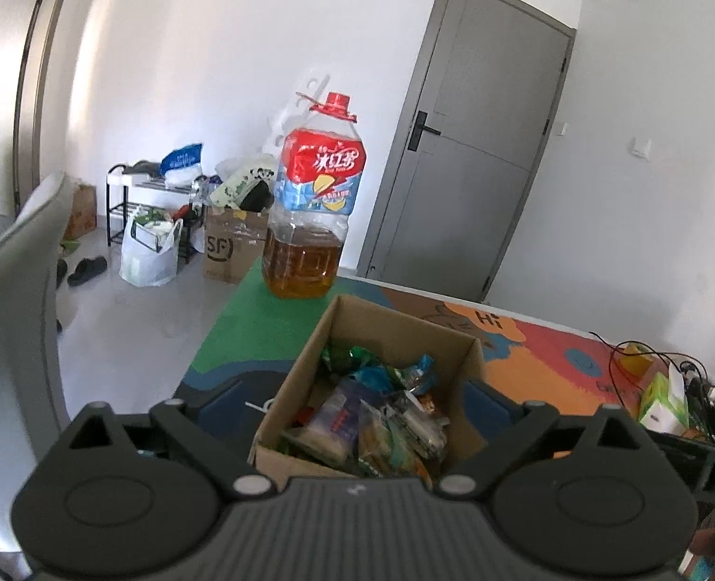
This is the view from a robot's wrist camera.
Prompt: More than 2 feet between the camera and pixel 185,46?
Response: yes

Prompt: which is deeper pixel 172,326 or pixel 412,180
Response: pixel 412,180

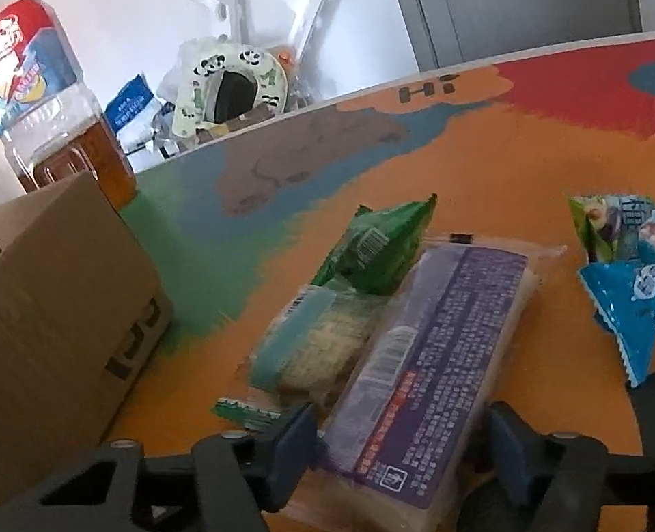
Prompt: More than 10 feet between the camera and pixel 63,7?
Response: no

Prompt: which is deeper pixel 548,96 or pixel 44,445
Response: pixel 548,96

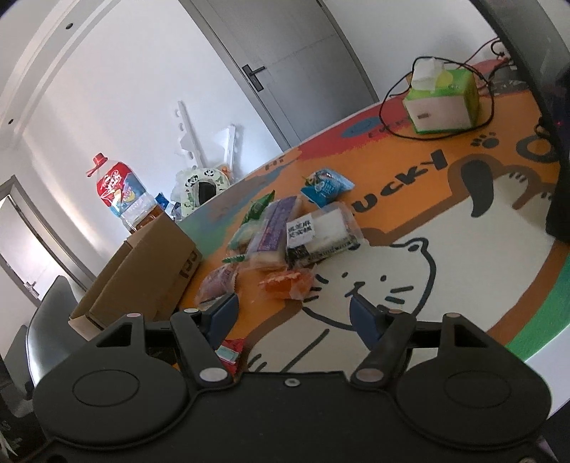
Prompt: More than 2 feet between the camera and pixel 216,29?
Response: yes

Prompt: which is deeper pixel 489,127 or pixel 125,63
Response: pixel 125,63

